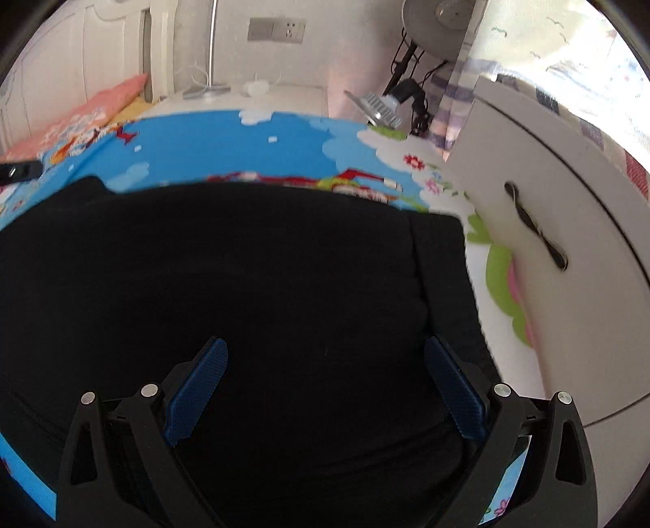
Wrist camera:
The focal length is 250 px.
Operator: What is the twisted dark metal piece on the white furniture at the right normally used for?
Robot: Pulling the furniture open
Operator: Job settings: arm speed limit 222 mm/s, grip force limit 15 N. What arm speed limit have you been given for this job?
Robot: 222 mm/s
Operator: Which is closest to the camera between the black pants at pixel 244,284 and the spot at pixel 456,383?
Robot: the spot at pixel 456,383
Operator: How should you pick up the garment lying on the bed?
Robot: Pinch a fold of fabric and lift gently
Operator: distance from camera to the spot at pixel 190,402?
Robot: 6.8 cm
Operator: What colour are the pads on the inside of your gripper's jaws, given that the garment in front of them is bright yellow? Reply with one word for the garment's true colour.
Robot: Black
